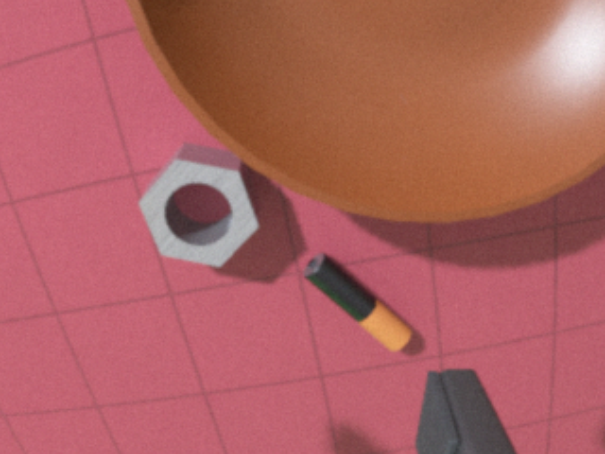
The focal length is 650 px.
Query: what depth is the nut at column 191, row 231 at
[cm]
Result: 20.3 centimeters
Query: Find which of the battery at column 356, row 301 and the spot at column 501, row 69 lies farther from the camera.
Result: The battery at column 356, row 301
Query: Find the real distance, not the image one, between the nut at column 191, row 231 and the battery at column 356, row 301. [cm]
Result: 5.9 centimeters
